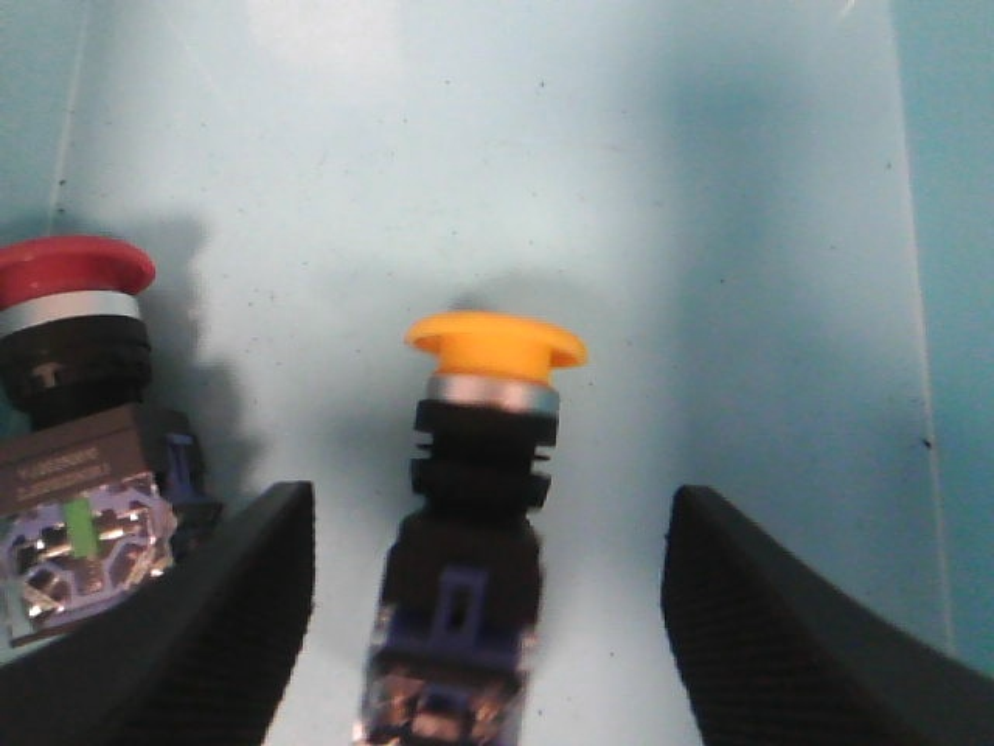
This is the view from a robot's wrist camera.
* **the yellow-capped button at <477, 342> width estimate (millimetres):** 12
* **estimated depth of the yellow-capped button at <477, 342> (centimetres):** 15
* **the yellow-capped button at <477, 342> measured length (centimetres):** 4
